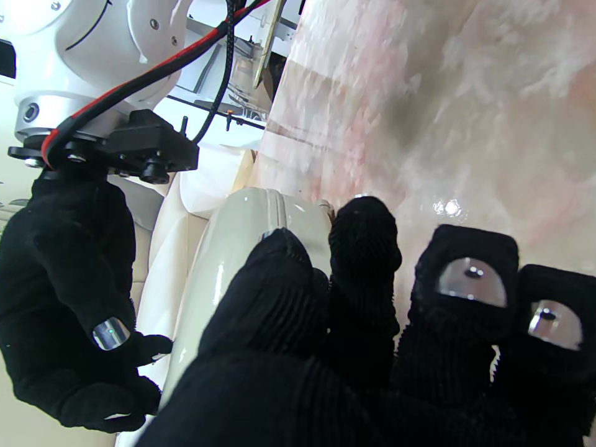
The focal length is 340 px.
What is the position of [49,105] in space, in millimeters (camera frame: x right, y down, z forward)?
(-146, -69, 216)

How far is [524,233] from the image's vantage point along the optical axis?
0.426 feet

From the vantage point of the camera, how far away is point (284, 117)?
0.641m

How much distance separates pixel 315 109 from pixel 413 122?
9.84 inches

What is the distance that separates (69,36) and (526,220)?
261 millimetres

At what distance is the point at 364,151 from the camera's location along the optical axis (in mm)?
287

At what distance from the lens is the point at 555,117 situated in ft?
0.422

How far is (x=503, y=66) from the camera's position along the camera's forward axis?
0.161 meters

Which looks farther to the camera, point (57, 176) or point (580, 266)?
point (57, 176)

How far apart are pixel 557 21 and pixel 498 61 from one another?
3.1 centimetres

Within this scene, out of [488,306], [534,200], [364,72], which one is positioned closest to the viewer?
[488,306]

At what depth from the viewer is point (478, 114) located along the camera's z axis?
17.0cm

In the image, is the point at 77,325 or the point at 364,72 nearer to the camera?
the point at 77,325

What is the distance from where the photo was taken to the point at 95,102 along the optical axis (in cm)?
21.1

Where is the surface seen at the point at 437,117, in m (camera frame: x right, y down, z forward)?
(0.087, -0.065, 0.202)

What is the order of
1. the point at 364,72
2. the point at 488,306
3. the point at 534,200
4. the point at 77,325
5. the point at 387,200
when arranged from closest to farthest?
the point at 488,306, the point at 534,200, the point at 77,325, the point at 387,200, the point at 364,72

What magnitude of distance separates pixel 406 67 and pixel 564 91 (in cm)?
14.4

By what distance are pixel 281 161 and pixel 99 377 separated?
1.389ft

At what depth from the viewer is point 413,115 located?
22.8 cm

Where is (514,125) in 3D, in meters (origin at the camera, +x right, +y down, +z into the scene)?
(0.100, -0.045, 0.147)

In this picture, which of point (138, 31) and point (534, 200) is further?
point (138, 31)

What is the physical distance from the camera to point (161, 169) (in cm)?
22.4

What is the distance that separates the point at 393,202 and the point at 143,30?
19.4 centimetres
